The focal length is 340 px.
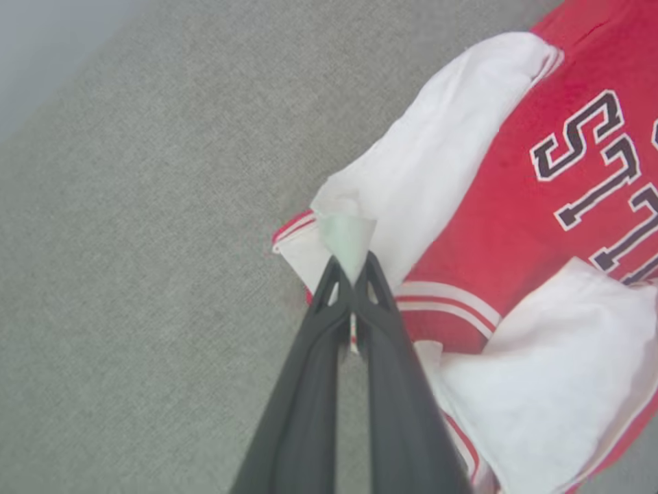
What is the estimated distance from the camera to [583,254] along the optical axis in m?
0.182

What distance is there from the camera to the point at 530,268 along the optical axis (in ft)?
0.609

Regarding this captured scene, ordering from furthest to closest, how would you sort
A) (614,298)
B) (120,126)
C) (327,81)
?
(120,126), (327,81), (614,298)

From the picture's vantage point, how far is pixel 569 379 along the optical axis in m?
0.163

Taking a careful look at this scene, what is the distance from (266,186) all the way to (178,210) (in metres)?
0.061

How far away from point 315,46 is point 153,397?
0.825ft

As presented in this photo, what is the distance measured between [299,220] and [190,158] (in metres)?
0.091

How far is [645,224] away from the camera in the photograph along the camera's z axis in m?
0.177

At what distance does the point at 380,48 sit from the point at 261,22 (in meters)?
0.090

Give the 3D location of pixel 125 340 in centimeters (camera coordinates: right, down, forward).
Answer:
(-12.9, 6.0, 22.9)

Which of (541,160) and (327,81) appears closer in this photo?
(541,160)

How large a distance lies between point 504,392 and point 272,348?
0.434 feet

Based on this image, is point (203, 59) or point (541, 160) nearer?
point (541, 160)

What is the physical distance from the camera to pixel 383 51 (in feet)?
0.712

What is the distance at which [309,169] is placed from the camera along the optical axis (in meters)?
0.217

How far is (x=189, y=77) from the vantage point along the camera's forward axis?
0.808 feet

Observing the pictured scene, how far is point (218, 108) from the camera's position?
23.7cm

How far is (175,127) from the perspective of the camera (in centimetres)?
24.3

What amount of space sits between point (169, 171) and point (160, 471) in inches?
7.50

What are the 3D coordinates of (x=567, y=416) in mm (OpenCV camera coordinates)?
(126, 91, 164)

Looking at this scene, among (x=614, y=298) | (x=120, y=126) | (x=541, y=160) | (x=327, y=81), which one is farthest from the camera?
(x=120, y=126)

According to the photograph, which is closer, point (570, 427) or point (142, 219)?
point (570, 427)

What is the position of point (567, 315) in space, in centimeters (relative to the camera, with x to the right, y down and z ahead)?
(12.9, 3.7, 16.8)
